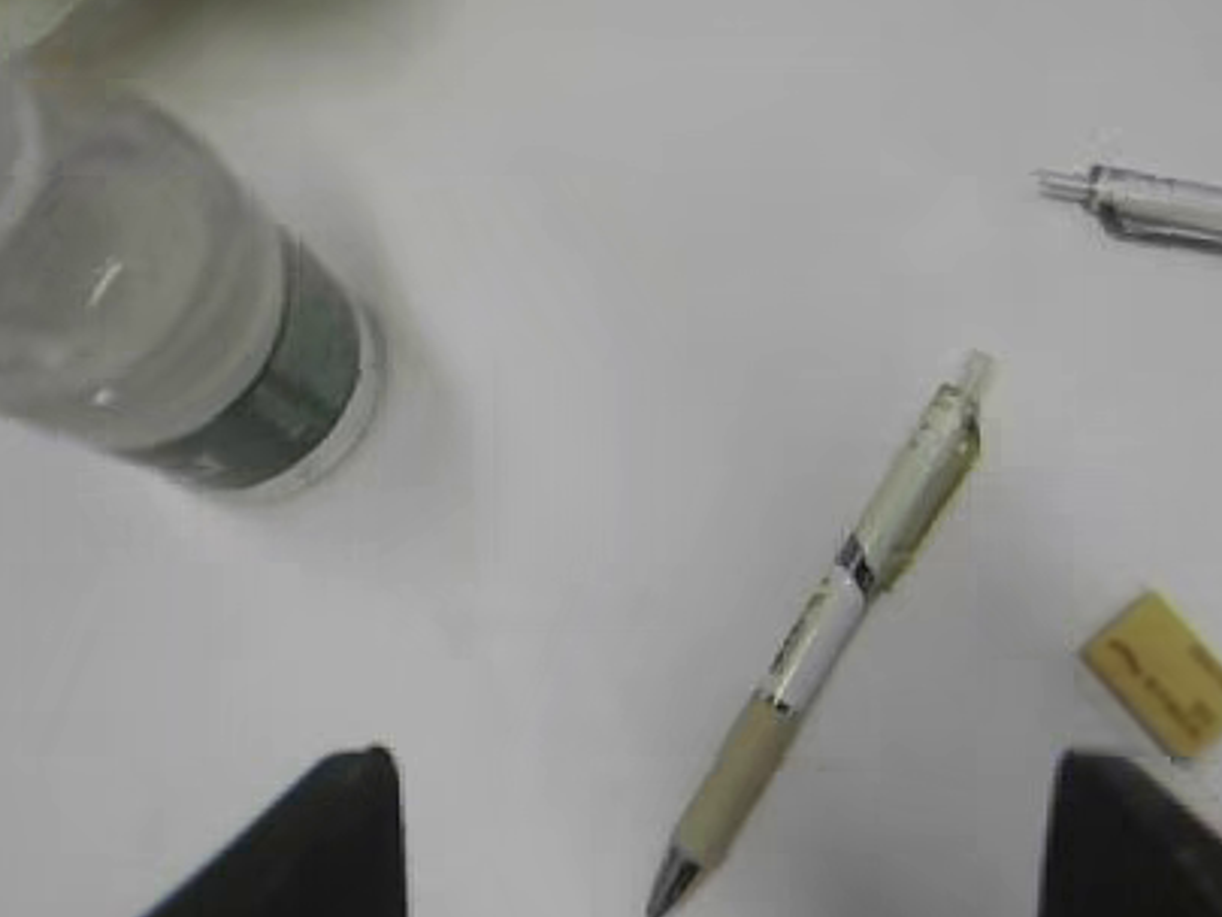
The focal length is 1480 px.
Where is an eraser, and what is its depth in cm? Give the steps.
Position in the image: (1153, 664)
Edges: (1130, 714), (1206, 644)
Apparent size = sqrt((1206 - 1130)^2 + (714 - 644)^2) = 103 px
True size: about 2.3 cm
Depth = focal length * true size / apparent size = 1480 * 2.3 / 103 = 33.0 cm
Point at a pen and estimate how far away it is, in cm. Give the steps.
Position in the image: (924, 476)
Edges: (648, 914), (990, 372)
Apparent size = sqrt((990 - 648)^2 + (914 - 372)^2) = 641 px
True size: about 14.8 cm
Depth = focal length * true size / apparent size = 1480 * 14.8 / 641 = 34.2 cm
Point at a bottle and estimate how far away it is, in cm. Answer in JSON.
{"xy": [71, 255], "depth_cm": 24.2}
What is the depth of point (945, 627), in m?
0.345
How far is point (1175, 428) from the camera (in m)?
0.350
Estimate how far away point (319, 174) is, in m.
0.375
